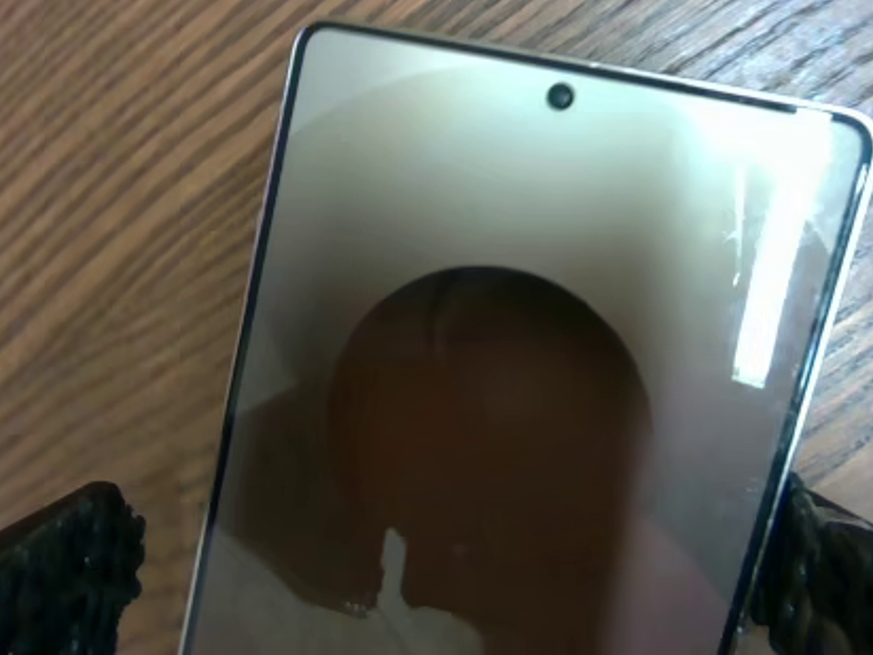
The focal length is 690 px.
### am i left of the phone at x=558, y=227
yes

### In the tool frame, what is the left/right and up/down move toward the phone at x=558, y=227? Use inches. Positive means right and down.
(0.6, -1.5)

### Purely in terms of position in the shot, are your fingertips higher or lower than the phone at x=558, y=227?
lower

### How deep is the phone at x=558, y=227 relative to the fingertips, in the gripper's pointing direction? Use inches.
0.6

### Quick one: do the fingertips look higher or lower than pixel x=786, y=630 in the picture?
higher

